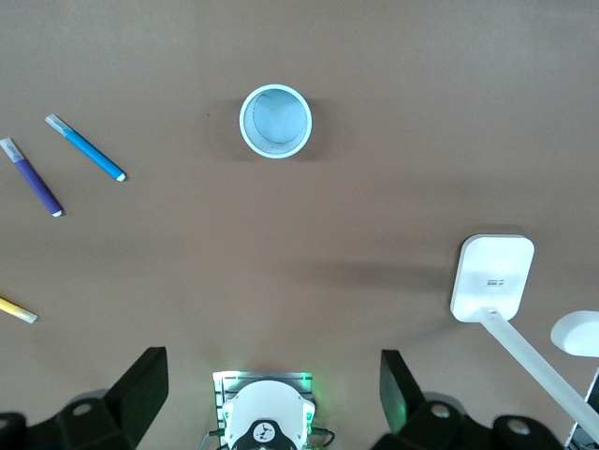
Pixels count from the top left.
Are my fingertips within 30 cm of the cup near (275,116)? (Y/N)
N
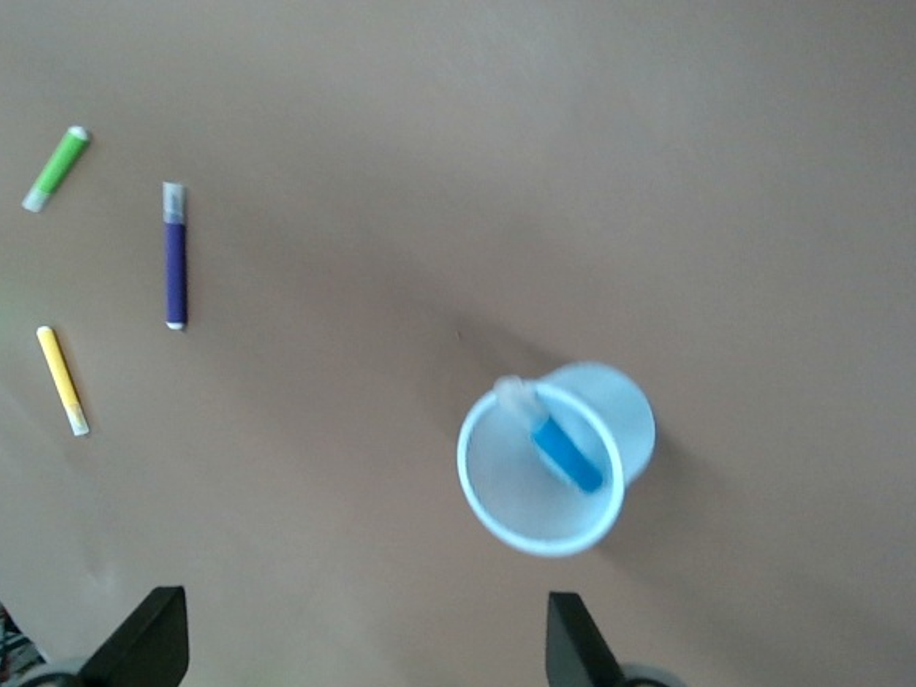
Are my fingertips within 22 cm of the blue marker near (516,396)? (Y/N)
Y
